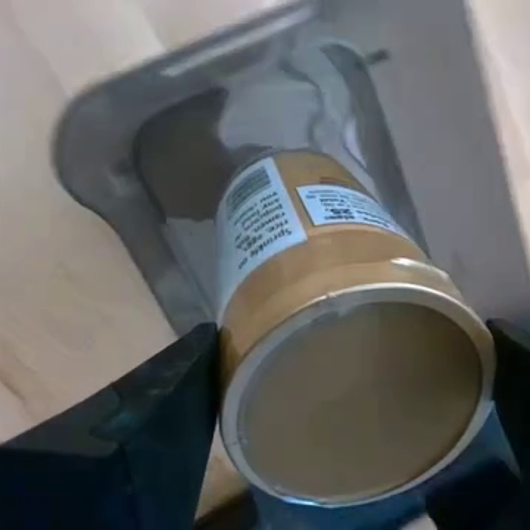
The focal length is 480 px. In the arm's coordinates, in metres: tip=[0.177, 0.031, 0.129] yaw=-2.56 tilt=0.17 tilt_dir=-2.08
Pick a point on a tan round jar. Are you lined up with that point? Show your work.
Tan round jar: pixel (358, 351)
Going straight down, the gripper lands at: (352, 349)
Error right in the image ≈ -0.003 m
Error up in the image ≈ 0.007 m
Image right, in the arm's axes = (cos(yaw), sin(yaw)) = (cos(-2.56), sin(-2.56)) = (-0.836, -0.549)
Image up, in the arm's axes = (-sin(yaw), cos(yaw)) = (0.549, -0.836)
Move = error right · image right + error up · image up = -0.003 · (-0.836, -0.549) + 0.007 · (0.549, -0.836) = (0.006, -0.004) m
New position = tip + move = (0.177, 0.031) + (0.006, -0.004) = (0.183, 0.027) m
Length of the move = √(0.006² + (-0.004)²) = 0.007 m
Lined up (within 0.02 m)? 0.007 < 0.02, so yes
